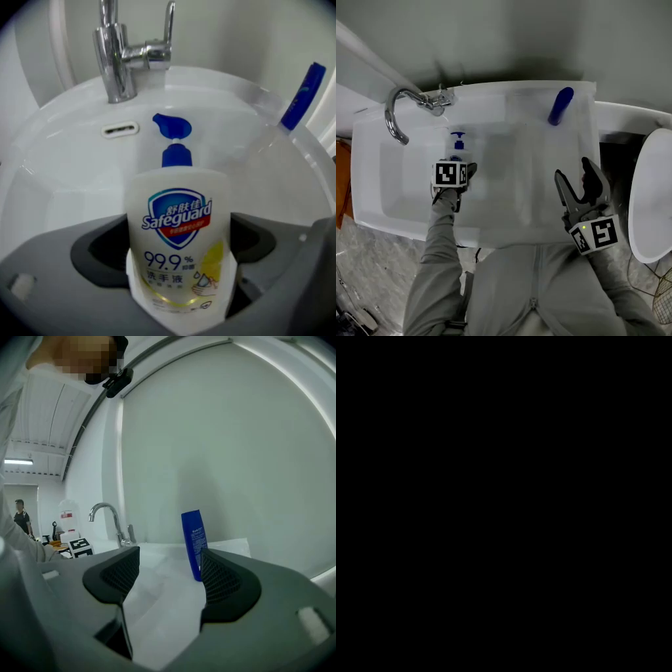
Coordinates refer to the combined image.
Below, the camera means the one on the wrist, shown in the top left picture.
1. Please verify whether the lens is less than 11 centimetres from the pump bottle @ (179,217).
Yes
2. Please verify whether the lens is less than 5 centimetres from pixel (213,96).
No
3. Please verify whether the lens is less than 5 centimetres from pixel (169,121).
No
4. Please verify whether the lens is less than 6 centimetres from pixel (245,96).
No
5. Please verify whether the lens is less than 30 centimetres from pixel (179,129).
Yes
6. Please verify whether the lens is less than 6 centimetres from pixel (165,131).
No
